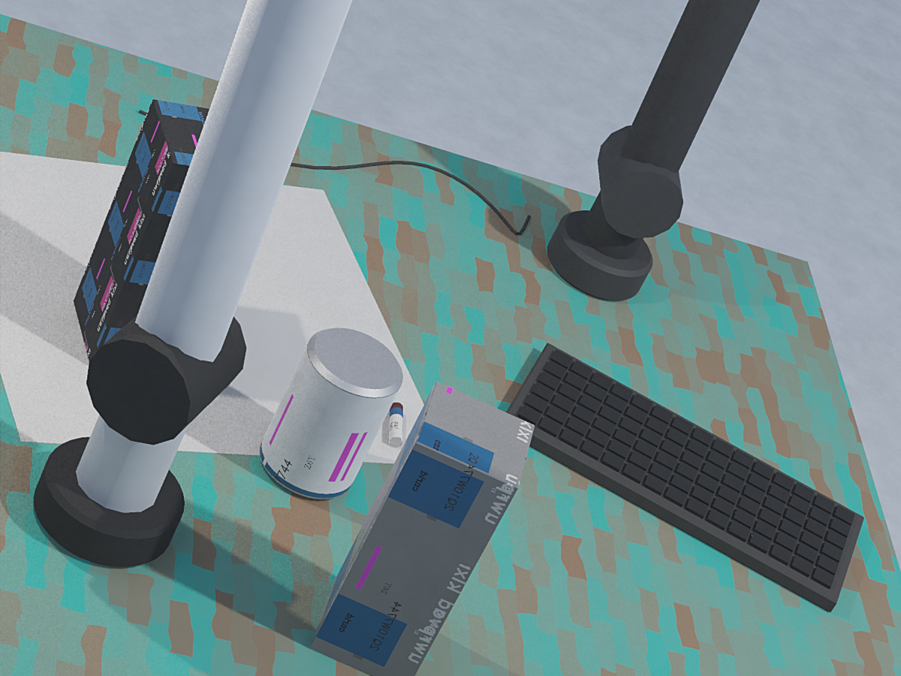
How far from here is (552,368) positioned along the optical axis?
207.5cm

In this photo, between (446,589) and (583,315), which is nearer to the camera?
(446,589)

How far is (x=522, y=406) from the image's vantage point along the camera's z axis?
6.632 feet

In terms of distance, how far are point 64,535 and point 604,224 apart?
677mm

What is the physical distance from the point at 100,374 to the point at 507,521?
40.9cm

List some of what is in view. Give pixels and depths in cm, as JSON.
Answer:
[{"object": "box", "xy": [423, 534], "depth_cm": 165.7}, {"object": "keyboard", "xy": [688, 476], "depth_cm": 203.2}]

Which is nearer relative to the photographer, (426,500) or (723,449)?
(426,500)

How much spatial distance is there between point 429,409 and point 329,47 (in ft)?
0.877

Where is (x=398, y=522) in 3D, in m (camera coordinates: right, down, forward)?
(-0.034, 0.121, 1.656)

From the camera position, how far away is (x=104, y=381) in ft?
5.378

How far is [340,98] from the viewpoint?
13.561 feet

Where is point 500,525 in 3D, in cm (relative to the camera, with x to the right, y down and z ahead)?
(3.8, 14.2, 191.5)

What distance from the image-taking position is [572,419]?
2030mm

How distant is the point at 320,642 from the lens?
1722 mm

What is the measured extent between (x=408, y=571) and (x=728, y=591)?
1.248 ft

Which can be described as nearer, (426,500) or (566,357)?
(426,500)

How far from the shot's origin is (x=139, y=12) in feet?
13.433

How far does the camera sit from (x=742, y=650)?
6.277 feet
